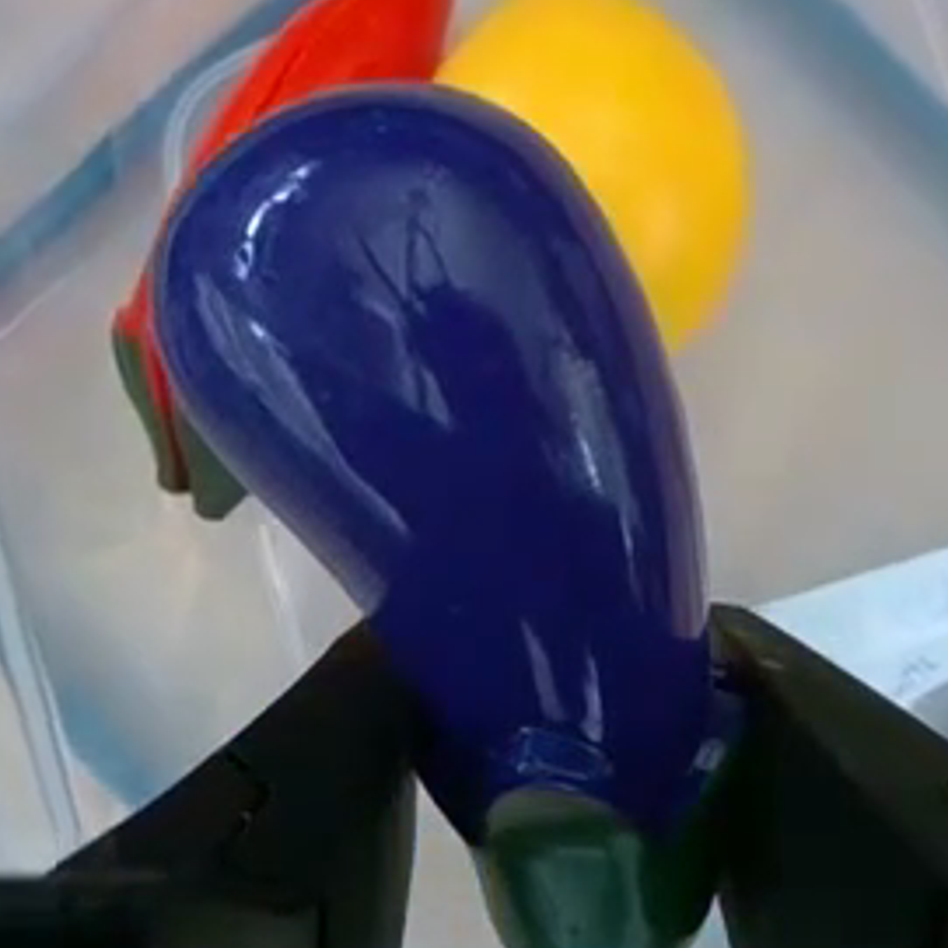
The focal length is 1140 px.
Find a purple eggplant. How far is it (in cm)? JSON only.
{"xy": [432, 421], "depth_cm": 8.3}
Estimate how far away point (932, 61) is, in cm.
17.8
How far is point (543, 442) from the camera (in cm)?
8.3
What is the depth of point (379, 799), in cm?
7.6
